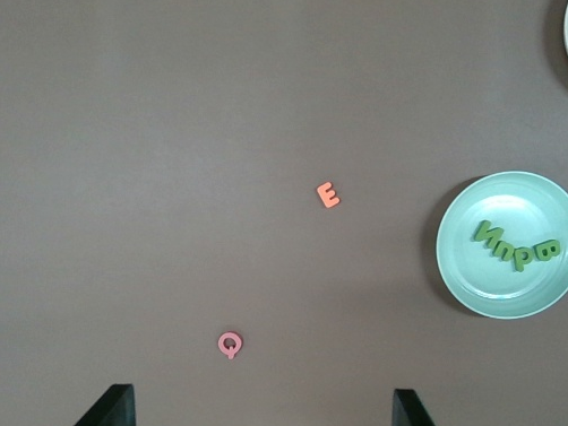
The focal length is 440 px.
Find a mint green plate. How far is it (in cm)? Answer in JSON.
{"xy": [523, 205], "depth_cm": 59.4}
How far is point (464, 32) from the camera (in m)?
0.580
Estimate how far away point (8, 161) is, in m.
0.611
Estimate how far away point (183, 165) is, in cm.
60.6
